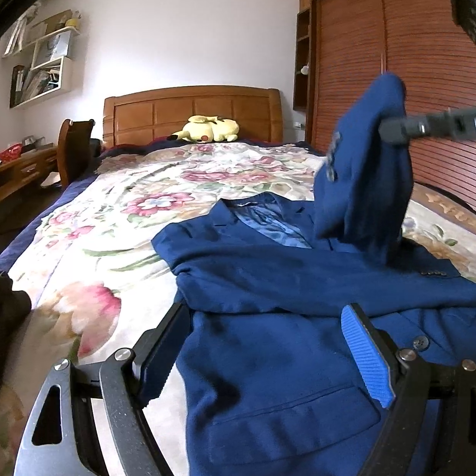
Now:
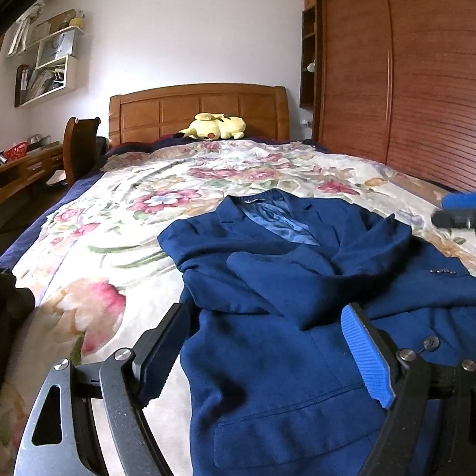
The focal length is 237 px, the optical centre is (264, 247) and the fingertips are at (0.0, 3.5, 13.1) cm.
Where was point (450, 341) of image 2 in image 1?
[440, 342]
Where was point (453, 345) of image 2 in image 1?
[443, 345]
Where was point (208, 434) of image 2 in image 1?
[203, 433]
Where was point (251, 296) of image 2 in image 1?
[243, 297]
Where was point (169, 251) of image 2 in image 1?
[163, 255]
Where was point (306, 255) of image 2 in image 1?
[298, 258]
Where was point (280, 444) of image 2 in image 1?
[272, 441]
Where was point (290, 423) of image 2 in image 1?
[282, 421]
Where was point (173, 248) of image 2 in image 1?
[166, 252]
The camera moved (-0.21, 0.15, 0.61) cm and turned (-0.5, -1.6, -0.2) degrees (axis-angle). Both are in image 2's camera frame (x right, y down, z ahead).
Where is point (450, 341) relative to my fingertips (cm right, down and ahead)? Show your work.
Match in image 1: (440, 342)
Lens distortion: too large to triangulate
Depth ≈ 17.6 cm
Right of the camera ≈ 19.4 cm
Down from the camera ≈ 9.9 cm
Offset = (right, down, depth) − fingertips = (19.4, 9.9, 17.6) − (0.0, 3.5, 13.1) = (19.4, 6.4, 4.5) cm
Between the fingers? no
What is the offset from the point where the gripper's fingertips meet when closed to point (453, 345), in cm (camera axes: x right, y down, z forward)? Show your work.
Match in image 1: (443, 345)
Lens distortion: too large to triangulate
Depth ≈ 17.1 cm
Right of the camera ≈ 19.6 cm
Down from the camera ≈ 10.1 cm
Offset = (right, down, depth) − fingertips = (19.6, 10.1, 17.1) − (0.0, 3.5, 13.1) = (19.6, 6.6, 4.0) cm
Between the fingers? no
